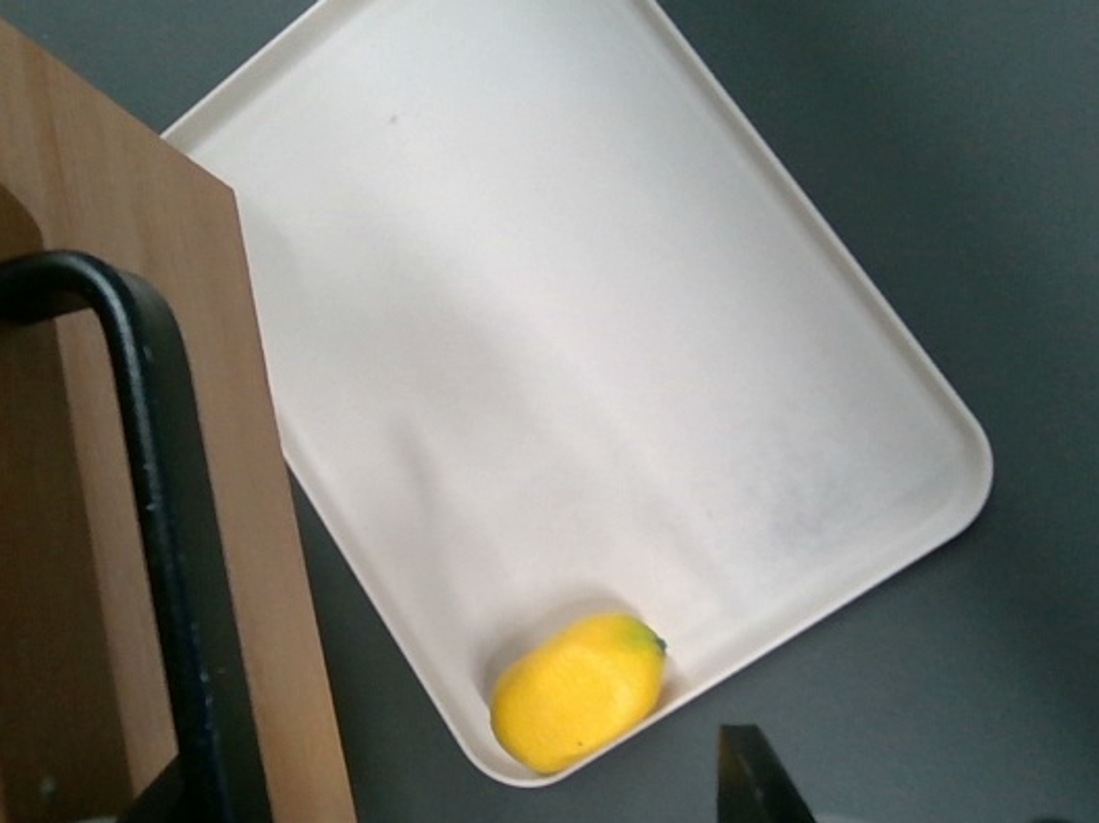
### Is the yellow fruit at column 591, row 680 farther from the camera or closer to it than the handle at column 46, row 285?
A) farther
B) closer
A) farther

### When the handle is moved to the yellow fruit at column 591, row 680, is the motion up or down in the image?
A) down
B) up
A) down

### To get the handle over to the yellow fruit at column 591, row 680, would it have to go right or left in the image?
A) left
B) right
B) right

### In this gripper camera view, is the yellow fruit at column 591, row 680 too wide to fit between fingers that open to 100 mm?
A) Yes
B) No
B) No

